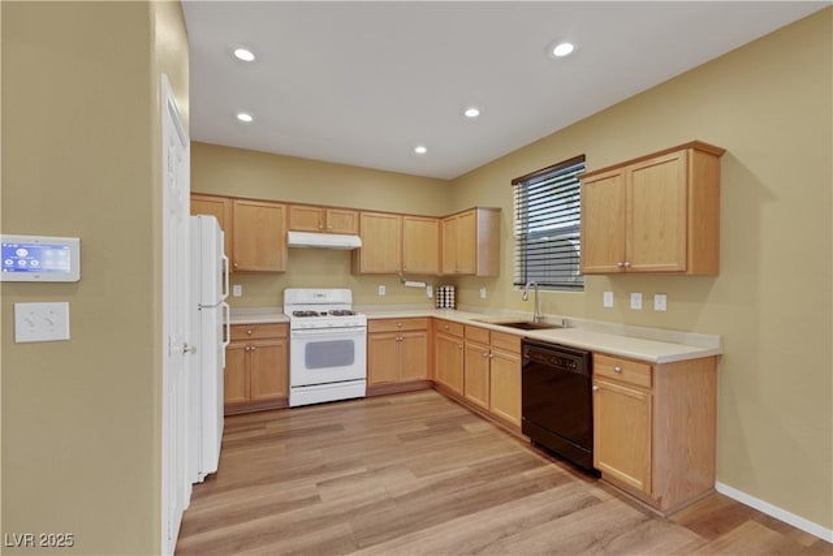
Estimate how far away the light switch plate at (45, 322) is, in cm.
119.9
